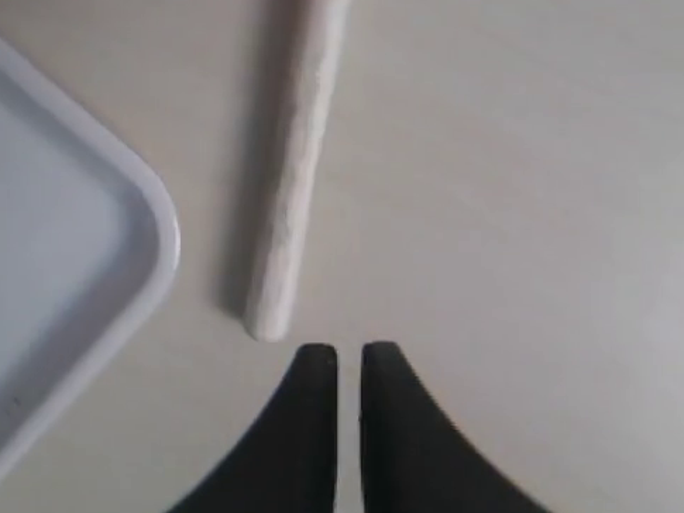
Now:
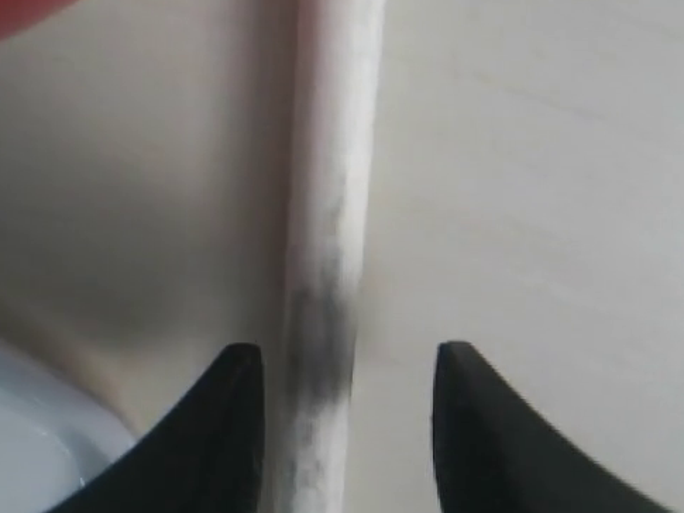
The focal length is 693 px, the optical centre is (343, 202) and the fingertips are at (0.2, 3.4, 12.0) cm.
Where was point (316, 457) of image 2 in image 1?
[287, 225]
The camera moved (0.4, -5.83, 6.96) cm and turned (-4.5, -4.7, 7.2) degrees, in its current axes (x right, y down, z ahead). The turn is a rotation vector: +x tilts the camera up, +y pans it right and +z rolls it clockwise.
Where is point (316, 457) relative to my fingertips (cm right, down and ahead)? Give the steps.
Match in image 1: (287, 225)
Lens distortion: small
Corrected for the turn = (287, 225) rotated by (4.5, 4.7, -7.2) degrees = (344, 174)
Disparity in y = 174 − 457 = -283 px
Pixels from centre = 174 − 202 = -28 px
Depth = (focal length × move down − pixels from centre × move ahead) ÷ disparity = (693 × (-5.83) − (-28) × 6.96) ÷ (-283) = (-4040.19 − (-194.88)) ÷ (-283) = -3845.31 ÷ (-283) = 13.6 cm
Right of the camera = (x − centre x) × depth ÷ focal length = (316 − 343) × 13.6 ÷ 693 = -0.5 cm
Down from the camera = (y − centre y) × depth ÷ focal length = (457 − 202) × 13.6 ÷ 693 = 5.0 cm
From the fingertips = (right, down, depth) − fingertips = (-0.5, 5.0, 13.6) − (0.2, 3.4, 12.0) = (-0.7, 1.6, 1.6) cm
Between the fingers? no
